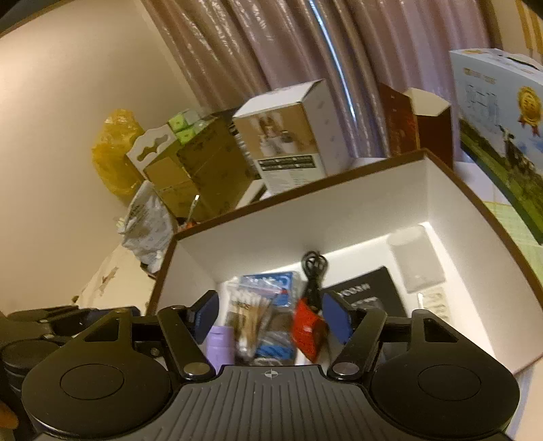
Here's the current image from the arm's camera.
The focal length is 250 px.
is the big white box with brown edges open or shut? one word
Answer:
Open
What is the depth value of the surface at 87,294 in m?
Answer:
1.176
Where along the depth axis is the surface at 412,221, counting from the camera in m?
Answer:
0.309
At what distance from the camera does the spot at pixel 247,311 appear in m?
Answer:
0.271
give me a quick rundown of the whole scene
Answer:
A white box with brown edges holds a mix of small items, including blue and clear packs and a coiled black cord. Behind it are some cardboard boxes, a yellow plastic bag and a curtain. Black gripper parts show along the bottom of the view.
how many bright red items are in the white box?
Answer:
There is one bright red item in the box.
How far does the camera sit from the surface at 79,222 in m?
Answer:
1.191
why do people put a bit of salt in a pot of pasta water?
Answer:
It seasons the pasta as it cooks.
